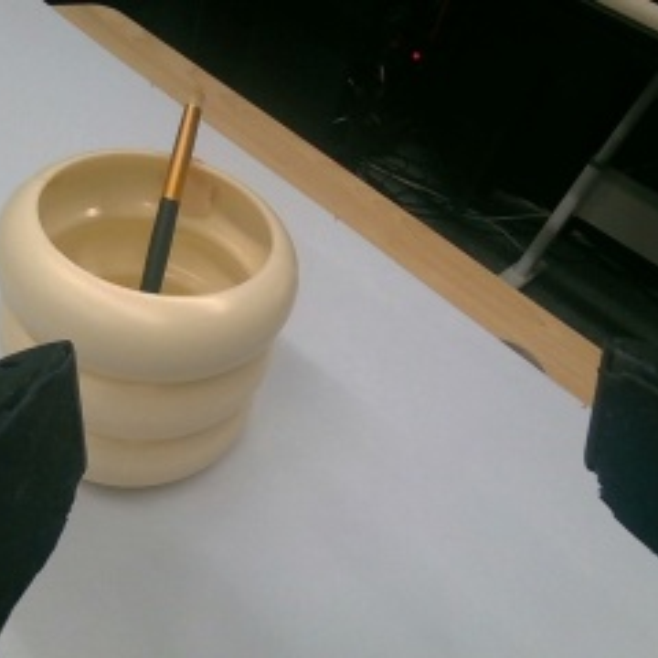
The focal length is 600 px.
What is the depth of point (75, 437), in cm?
9.1
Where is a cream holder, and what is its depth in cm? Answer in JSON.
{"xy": [174, 349], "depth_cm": 18.0}
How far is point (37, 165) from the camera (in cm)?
36.4
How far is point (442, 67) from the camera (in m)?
1.981
